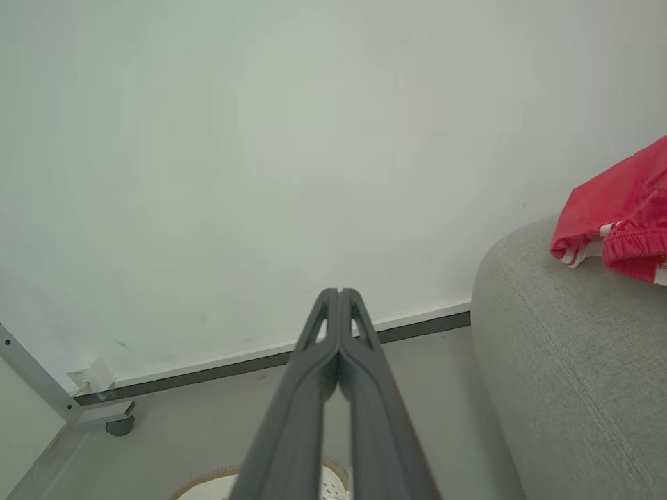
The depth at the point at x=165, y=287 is 80.7 centimeters.
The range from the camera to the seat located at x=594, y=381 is 22.7 centimeters.
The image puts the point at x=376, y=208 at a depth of 67.5 centimeters.
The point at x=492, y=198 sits 64.3 centimeters from the camera.
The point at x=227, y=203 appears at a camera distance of 70.1 centimeters.
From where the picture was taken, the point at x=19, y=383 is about 76.9 centimeters away.
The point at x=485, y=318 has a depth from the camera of 40.2 centimeters.
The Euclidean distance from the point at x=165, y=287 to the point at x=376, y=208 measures 53.1 centimeters.
